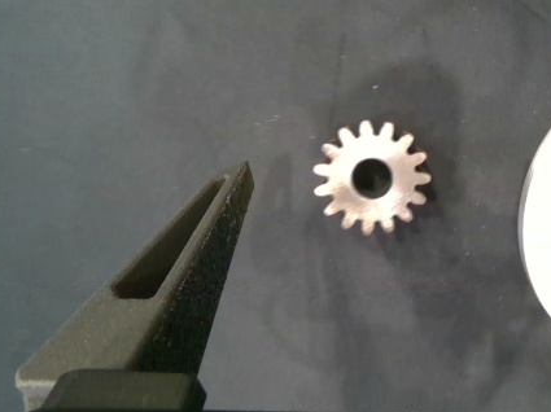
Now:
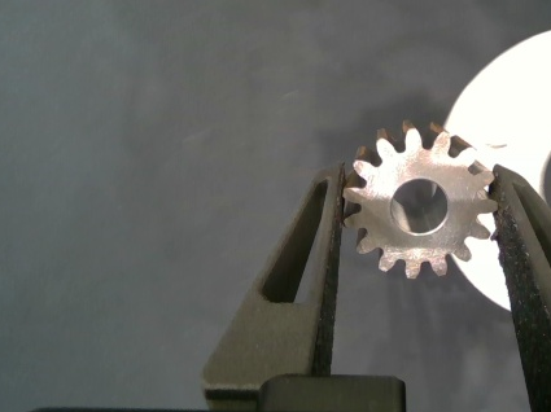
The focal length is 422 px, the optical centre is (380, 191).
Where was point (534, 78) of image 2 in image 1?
out of view
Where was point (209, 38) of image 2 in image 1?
[295, 14]
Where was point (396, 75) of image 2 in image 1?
[494, 81]
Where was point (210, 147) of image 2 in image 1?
[281, 135]
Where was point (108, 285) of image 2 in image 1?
hidden
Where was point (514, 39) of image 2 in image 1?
out of view
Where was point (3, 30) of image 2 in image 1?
out of view
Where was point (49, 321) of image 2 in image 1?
[84, 303]
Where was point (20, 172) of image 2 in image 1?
[67, 140]
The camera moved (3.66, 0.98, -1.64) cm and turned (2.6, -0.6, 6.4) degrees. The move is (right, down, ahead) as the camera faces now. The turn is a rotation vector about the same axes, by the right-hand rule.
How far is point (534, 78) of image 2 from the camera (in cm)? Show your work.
Same point in image 1: out of view, so can't triangulate
Depth by eye ≈ 18.5 cm
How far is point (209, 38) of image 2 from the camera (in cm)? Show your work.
Same point in image 1: (295, 14)
Lens distortion: small
Corrected for the turn = (295, 14) rotated by (-2.6, 0.6, -6.4) degrees = (283, 46)
Disparity in x = 283 - 209 = 74 px
Pixels from centre = 283 - 380 = -97 px
Depth = (focal length × move right - pixels from centre × move ahead) / disparity = (422 × 3.66 - (-97) × (-1.64)) / 74 = (1544.52 - 159.08) / 74 = 1385.44 / 74 = 18.7 cm
